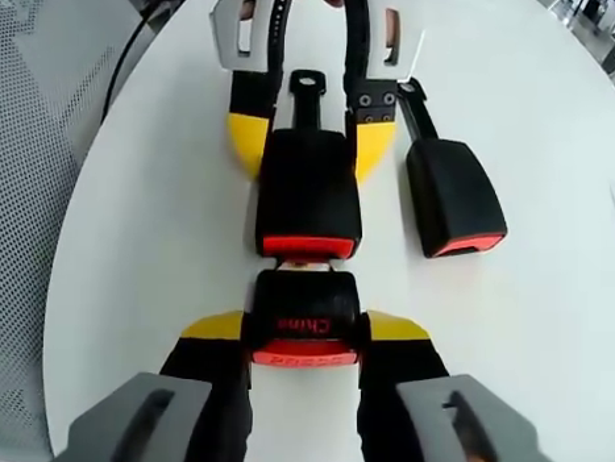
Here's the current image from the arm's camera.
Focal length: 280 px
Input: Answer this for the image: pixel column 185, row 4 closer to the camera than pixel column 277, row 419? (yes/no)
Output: no
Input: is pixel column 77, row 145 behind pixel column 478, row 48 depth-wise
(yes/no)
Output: no
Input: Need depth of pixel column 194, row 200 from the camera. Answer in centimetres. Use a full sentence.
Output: Pixel column 194, row 200 sits 15.9 centimetres from the camera.
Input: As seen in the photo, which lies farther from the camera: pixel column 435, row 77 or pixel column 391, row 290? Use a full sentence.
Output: Of pixel column 435, row 77 and pixel column 391, row 290, the more distant from the viewpoint is pixel column 435, row 77.
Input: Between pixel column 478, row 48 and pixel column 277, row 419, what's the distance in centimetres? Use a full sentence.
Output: A straight line from pixel column 478, row 48 to pixel column 277, row 419 would be 45.4 centimetres long.
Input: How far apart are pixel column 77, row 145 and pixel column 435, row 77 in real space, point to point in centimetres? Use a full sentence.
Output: The estimated distance from pixel column 435, row 77 to pixel column 77, row 145 is 34.4 centimetres.
